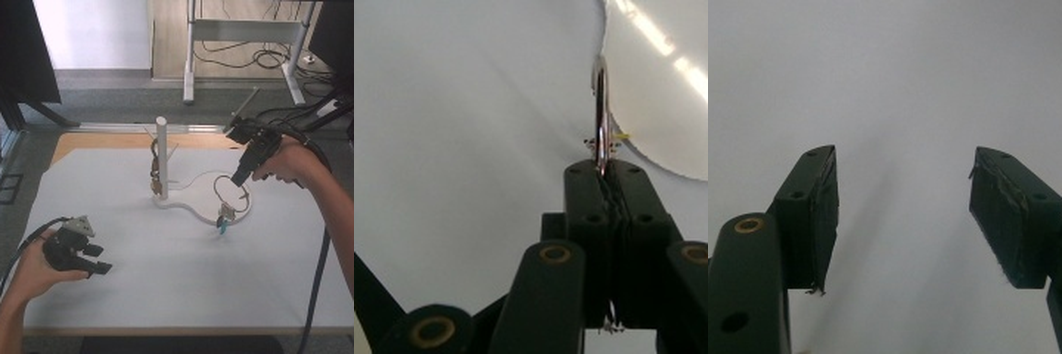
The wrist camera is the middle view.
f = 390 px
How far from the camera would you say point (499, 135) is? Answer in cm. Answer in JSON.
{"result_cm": 31.0}

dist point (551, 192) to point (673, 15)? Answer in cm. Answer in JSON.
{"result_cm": 15.9}

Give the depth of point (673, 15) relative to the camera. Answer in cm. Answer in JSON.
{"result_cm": 26.2}

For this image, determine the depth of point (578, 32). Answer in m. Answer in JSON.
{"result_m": 0.289}

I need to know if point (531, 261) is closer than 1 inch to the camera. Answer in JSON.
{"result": false}

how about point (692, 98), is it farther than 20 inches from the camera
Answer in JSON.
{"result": false}

